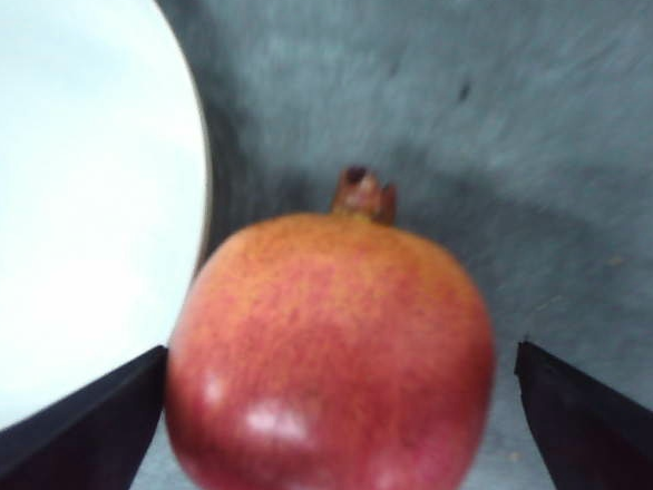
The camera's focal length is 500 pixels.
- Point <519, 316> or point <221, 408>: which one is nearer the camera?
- Point <221, 408>
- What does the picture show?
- A close-up of a red pomegranate between two dark gripper fingers, next to a pale round object on a grey surface.
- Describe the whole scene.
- A red and orange pomegranate sits on a grey surface, with its crown pointing toward the top of the image. A pale, smooth object with a curved edge, like a plate, is on the left. Dark gripper fingers reach in from the lower left and right.
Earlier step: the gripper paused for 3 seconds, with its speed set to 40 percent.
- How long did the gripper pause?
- 3 seconds
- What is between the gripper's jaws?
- A pomegranate, not clearly gripped
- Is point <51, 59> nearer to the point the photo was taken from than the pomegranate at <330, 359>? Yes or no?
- No
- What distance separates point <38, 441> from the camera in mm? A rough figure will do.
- 78 millimetres
